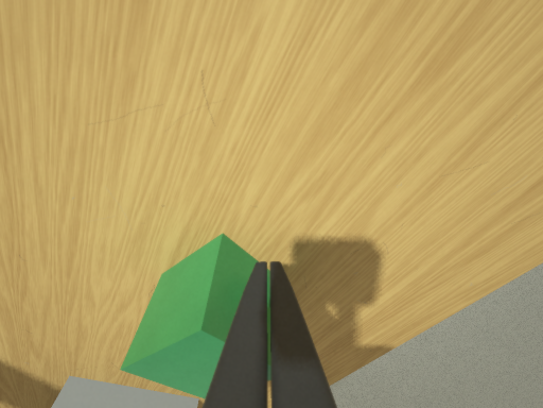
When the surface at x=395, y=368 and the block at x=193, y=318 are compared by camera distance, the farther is the surface at x=395, y=368.
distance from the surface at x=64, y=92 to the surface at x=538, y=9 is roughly 0.163m
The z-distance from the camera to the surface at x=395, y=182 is 0.113m.
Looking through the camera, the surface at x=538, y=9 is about 0.076m away.
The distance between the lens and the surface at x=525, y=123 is 0.097m.
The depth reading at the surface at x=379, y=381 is 1.848m.
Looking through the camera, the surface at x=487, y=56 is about 0.084m away.
